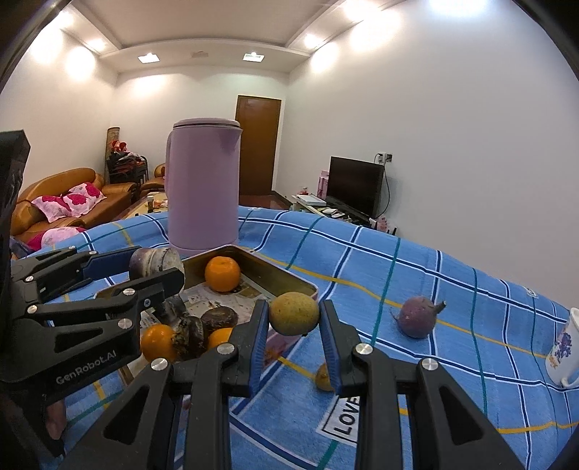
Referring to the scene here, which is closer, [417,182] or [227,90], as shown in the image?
[417,182]

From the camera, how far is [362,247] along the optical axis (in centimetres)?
35.5

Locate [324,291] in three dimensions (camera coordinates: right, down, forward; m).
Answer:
(0.045, 0.060, 0.302)

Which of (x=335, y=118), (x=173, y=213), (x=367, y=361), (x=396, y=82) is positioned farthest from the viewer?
(x=335, y=118)

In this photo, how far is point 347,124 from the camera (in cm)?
207.6

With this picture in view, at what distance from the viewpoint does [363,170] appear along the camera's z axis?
68.37 inches

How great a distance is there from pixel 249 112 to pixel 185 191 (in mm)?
4284

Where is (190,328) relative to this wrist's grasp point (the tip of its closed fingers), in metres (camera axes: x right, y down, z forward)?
(-0.082, 0.028, 0.027)

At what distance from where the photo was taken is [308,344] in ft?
0.699

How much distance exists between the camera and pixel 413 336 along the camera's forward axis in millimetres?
220

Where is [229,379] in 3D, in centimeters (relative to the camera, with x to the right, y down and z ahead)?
(-2.2, 4.6, 6.6)

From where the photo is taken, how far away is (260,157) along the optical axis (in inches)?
162.24

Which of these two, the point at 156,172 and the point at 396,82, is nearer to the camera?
the point at 396,82

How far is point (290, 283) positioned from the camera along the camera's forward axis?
9.87 inches

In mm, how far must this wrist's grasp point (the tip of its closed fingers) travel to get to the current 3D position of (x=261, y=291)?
158

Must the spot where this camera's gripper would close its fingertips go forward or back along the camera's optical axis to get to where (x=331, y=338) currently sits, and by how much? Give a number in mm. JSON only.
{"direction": "back", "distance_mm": 42}

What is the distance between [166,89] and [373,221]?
4.321 metres

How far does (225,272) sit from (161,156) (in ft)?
14.227

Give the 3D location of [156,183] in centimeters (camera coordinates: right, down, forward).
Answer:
(-201.2, -97.6, 275.8)

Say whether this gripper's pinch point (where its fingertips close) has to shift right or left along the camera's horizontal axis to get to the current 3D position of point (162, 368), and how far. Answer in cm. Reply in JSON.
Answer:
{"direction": "left", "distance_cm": 4.8}

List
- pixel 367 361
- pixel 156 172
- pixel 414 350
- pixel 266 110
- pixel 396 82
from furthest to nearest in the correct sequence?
pixel 266 110 → pixel 156 172 → pixel 396 82 → pixel 414 350 → pixel 367 361

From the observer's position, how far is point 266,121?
3.862 meters

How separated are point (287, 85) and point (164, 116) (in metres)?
2.513

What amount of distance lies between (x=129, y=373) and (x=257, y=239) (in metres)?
0.326

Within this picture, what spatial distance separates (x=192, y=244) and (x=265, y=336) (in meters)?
0.294

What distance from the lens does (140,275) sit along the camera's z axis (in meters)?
0.131

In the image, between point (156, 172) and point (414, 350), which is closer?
point (414, 350)
